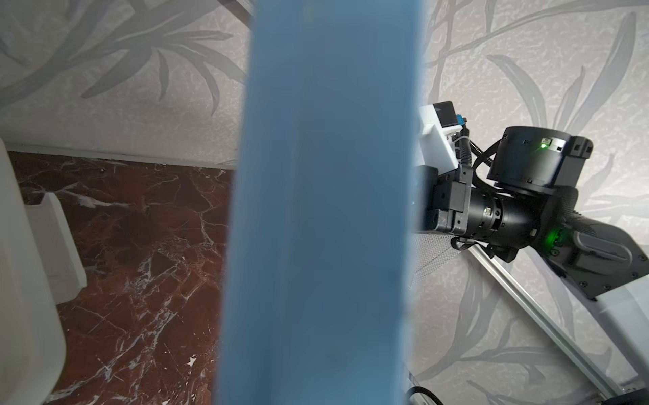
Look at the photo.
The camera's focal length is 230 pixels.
what depth is the surface at [91, 199] at
Report lengths in inches. Use a full sentence.
=> The distance between the camera and the surface at [91, 199] comes out to 14.7 inches.
How far away does the surface at [193, 239] sit from the point where this was shot? Report lengths in inches. Use a full sentence.
=> The surface at [193, 239] sits 18.2 inches from the camera.
The surface at [142, 188] or the surface at [233, 142], farther from camera? Use a full sentence.
=> For the surface at [142, 188] versus the surface at [233, 142], the deeper object is the surface at [233, 142].
Check if the surface at [513, 43] is closer to camera than the surface at [209, 372].
=> no
What's the distance from my viewpoint to the surface at [547, 172]? Report lengths in inches. Use a full sentence.
=> Looking through the camera, the surface at [547, 172] is about 9.1 inches away.
